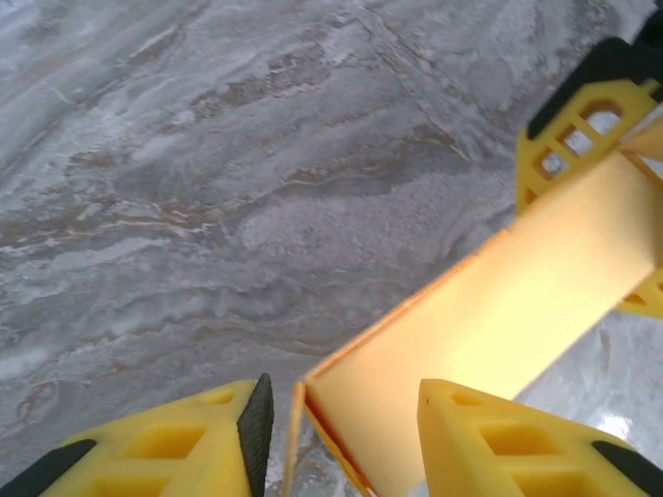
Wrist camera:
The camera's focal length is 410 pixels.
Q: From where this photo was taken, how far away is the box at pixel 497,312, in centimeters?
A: 12.3 centimeters.
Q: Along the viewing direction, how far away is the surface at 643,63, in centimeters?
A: 11.6 centimeters.
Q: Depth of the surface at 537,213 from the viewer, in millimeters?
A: Roughly 132 millimeters from the viewpoint.
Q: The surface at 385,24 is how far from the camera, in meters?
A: The depth is 0.354 meters.
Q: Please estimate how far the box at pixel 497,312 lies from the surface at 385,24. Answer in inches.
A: That's roughly 12.5 inches.
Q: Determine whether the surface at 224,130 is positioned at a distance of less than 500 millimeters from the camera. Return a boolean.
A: True
